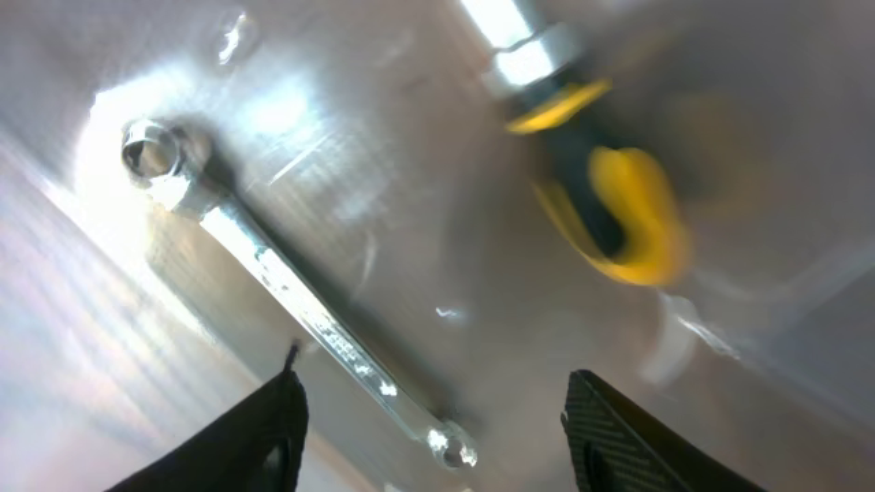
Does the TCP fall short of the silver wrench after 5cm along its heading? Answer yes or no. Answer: Yes.
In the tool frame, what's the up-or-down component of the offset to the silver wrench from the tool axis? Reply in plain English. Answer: Move 4cm up.
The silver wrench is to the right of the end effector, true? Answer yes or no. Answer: No.
